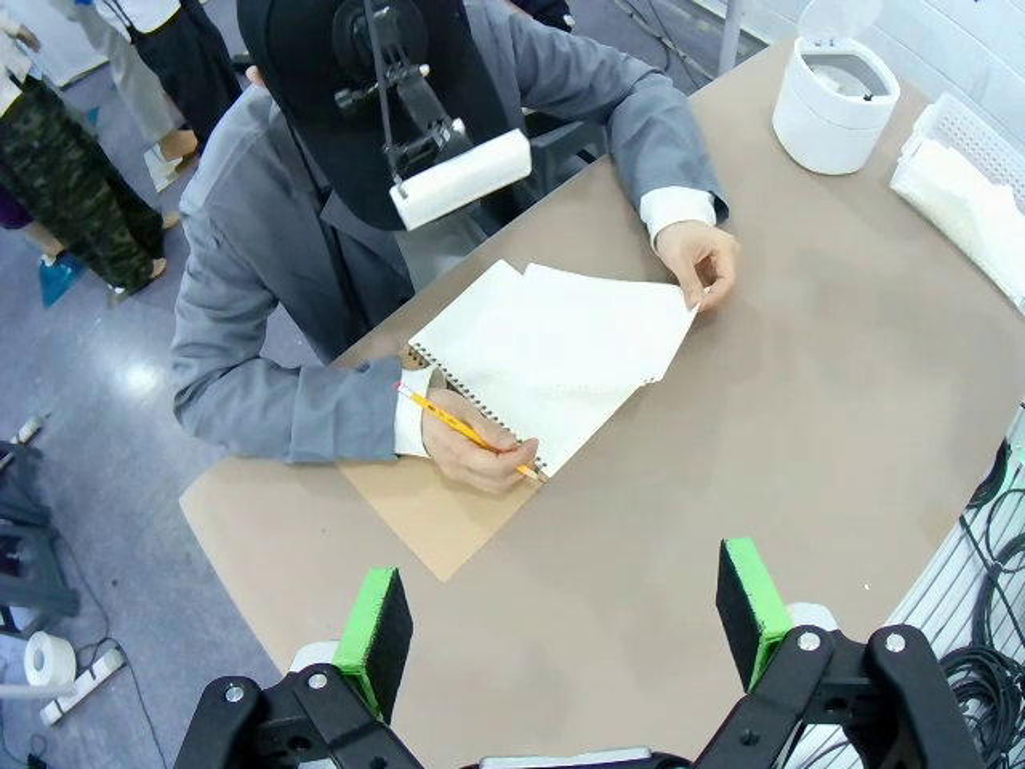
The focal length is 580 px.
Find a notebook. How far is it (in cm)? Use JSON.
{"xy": [550, 348], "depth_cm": 59.1}
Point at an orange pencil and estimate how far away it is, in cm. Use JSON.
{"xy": [414, 396], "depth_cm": 53.2}
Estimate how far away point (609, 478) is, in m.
0.542
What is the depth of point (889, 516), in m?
0.494
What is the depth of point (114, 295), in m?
1.785
